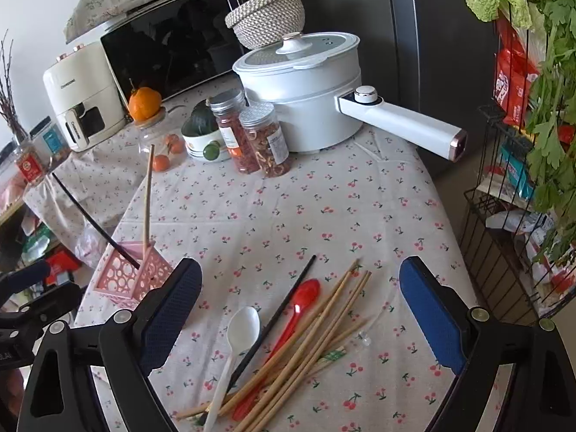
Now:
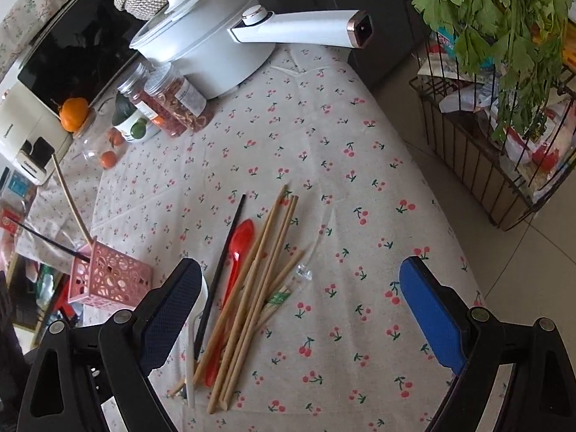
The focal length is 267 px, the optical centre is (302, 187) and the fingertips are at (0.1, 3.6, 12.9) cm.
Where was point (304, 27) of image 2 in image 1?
[410, 126]
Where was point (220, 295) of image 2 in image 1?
[271, 340]
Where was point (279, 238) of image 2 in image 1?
[347, 305]
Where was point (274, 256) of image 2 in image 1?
[339, 319]
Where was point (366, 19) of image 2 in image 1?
[464, 138]
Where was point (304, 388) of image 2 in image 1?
out of view
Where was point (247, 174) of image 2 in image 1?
[320, 237]
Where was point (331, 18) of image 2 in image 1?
[437, 128]
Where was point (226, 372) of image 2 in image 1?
[261, 411]
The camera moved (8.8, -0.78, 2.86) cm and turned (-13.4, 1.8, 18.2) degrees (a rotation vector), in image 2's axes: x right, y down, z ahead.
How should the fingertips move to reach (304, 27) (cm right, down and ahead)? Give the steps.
In image 1: (410, 126)
Lens distortion: too large to triangulate
Depth ~ 26.2 cm
Right of the camera ~ 0.2 cm
Down from the camera ~ -18.0 cm
From the fingertips = (right, down, depth) - fingertips = (0.2, -18.0, 26.2) - (0.1, 3.6, 12.9) = (0.1, -21.6, 13.3) cm
Would the fingertips close on that exact spot? no
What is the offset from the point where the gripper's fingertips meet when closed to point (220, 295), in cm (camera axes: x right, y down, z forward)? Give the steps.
In image 1: (271, 340)
Lens distortion: too large to triangulate
Depth ~ 25.8 cm
Right of the camera ~ -8.6 cm
Down from the camera ~ 11.4 cm
From the fingertips = (right, down, depth) - fingertips = (-8.6, 11.4, 25.8) - (0.1, 3.6, 12.9) = (-8.7, 7.8, 12.9) cm
Would the fingertips close on that exact spot? no
